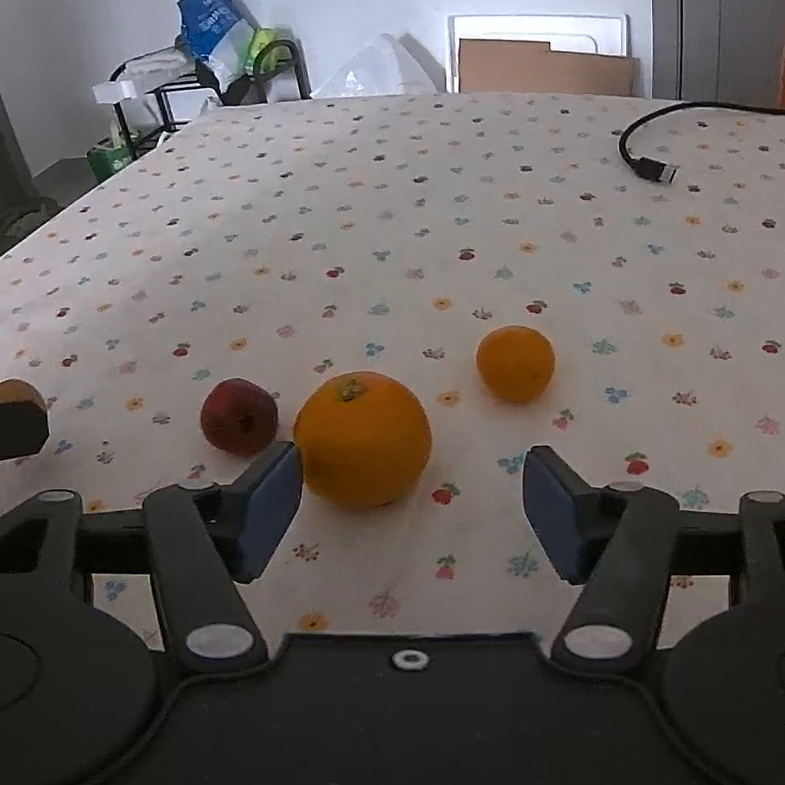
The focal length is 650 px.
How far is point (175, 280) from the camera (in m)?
0.298
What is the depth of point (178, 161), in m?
0.428
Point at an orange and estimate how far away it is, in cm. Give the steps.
Position in the image: (360, 434)
Opposite edges: (347, 374), (380, 505)
Size in pixels = sqrt((380 - 347)**2 + (505 - 374)**2) = 135 px
True size ~ 3.7 cm
Depth = focal length * true size / size in pixels = 650 * 3.7 / 135 = 17.8 cm
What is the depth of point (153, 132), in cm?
208.1
